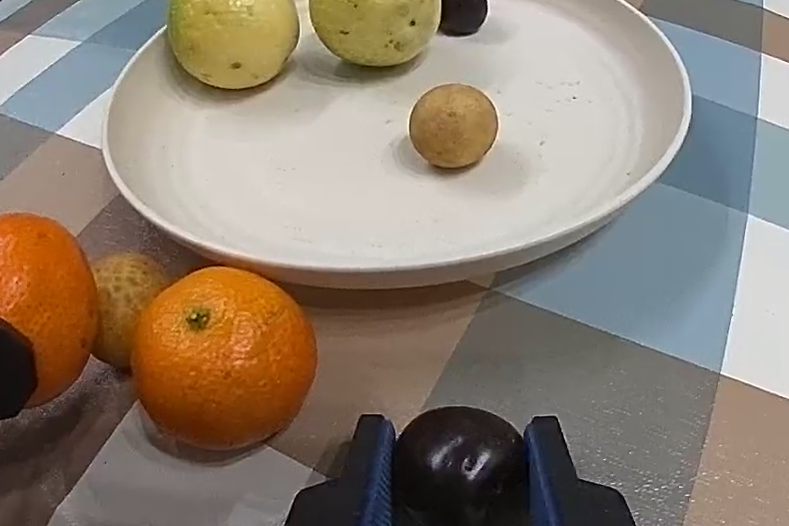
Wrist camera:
The small brown fruit located at column 452, row 120 is roughly 2.8 cm across.
For the orange located at column 19, row 268 versus the plate located at column 297, row 179, closer to the camera is the orange.
Judging by eye, the small brown fruit located at column 452, row 120 is 18.4 cm from the camera.
